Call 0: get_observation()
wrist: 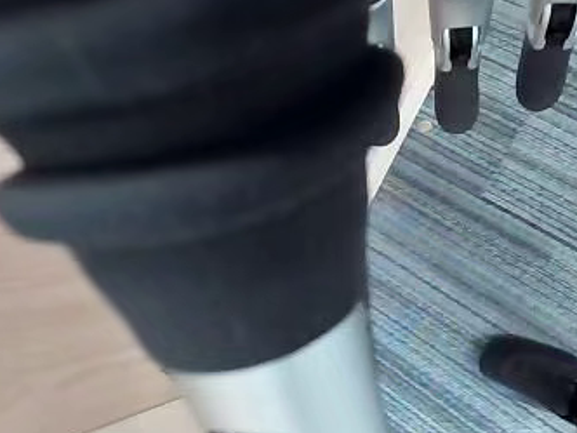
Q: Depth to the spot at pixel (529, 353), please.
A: 52.4 centimeters
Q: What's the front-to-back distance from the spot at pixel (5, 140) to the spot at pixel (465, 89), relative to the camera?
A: 14.1 centimeters
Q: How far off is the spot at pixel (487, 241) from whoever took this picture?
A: 56.9 centimeters
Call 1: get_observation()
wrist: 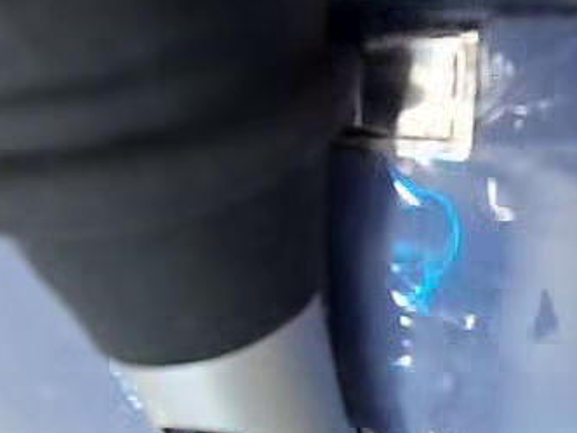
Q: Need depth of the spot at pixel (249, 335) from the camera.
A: 6.6 centimeters
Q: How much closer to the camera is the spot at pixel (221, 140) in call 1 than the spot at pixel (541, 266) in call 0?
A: 48.2 centimeters
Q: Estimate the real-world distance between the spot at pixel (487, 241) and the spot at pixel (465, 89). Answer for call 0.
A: 41.7 centimeters
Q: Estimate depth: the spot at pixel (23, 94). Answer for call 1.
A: 7.0 centimeters
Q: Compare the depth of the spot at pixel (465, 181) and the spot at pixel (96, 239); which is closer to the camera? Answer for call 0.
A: the spot at pixel (96, 239)
